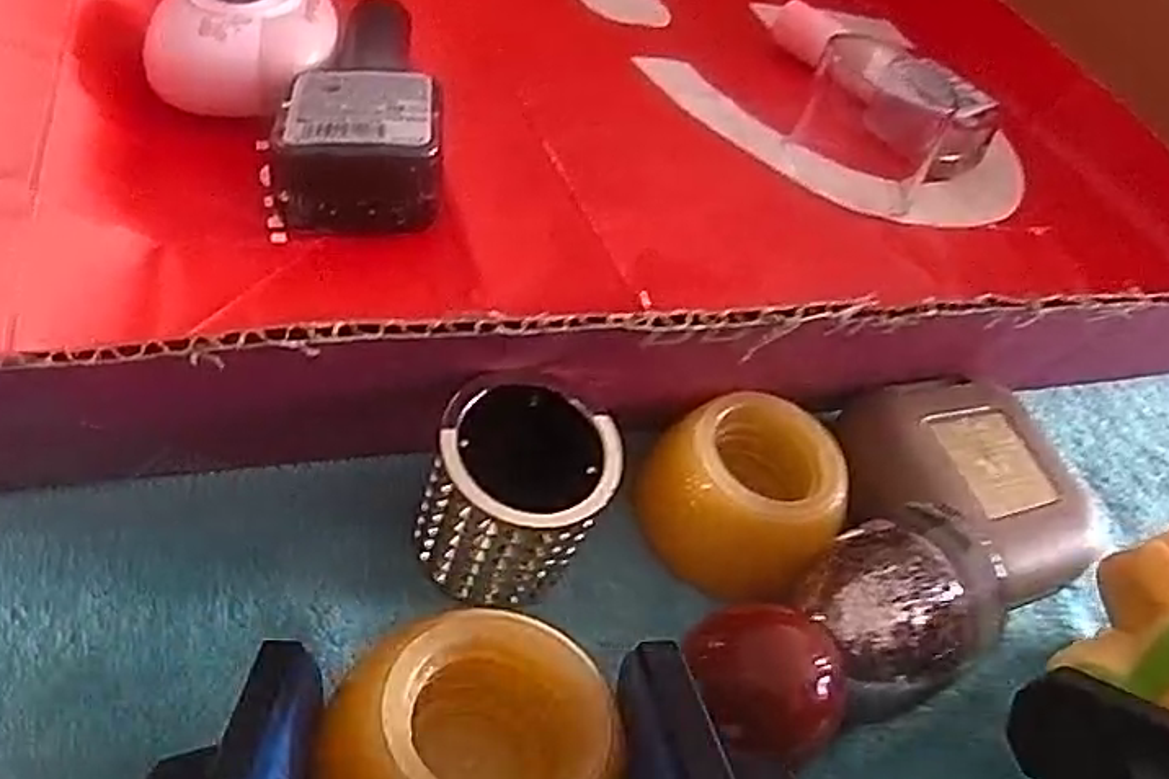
Q1. For someone standing in front of the camera and facing it, is the dark red ball to their right or left?
A1. Left.

Q2. To move the dark red ball away from the middle of the image, do I slide it right or left?
A2. Right.

Q3. Which way should the wrist camera pan, right or left, to push the white round case at column 237, row 36 out of the image soonest?
A3. Right.

Q4. The black nail-polish bottle at column 355, row 134 sits toward which compass direction, west or east, if this photo was taken with the camera level and looking south?
A4. East.

